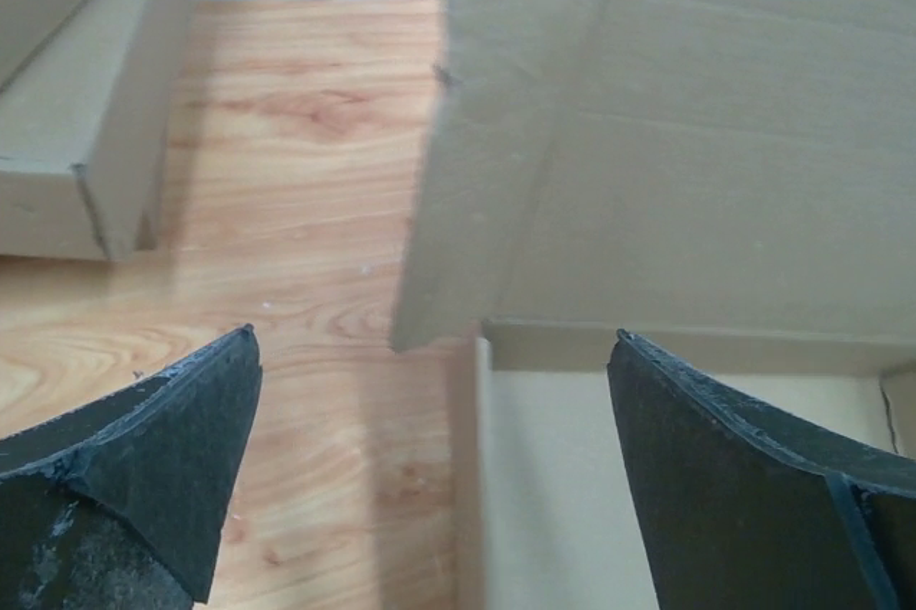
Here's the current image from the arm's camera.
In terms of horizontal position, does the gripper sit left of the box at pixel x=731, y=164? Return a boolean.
True

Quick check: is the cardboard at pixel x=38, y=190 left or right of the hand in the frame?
Left

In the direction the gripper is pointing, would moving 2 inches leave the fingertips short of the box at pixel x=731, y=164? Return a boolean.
True

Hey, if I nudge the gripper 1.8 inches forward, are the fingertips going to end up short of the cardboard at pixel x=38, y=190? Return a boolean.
True

